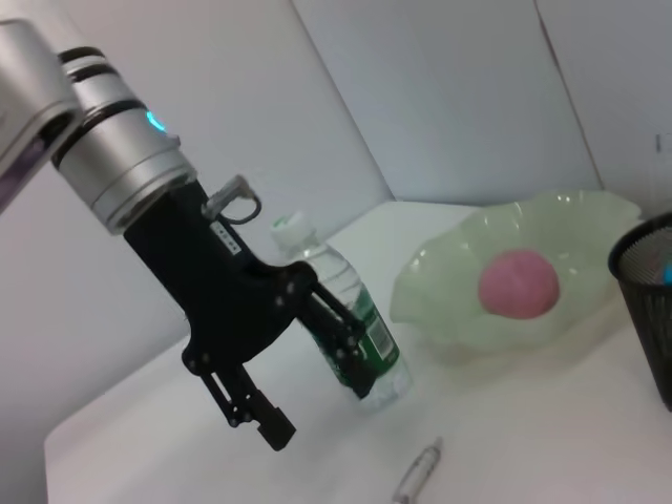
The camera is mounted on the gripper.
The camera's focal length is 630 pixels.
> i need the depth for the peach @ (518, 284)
roughly 20.1 in
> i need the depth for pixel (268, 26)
roughly 35.8 in
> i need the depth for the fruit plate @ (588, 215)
roughly 22.4 in
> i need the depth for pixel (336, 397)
roughly 22.8 in
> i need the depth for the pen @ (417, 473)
roughly 17.1 in
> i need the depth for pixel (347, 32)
roughly 33.3 in
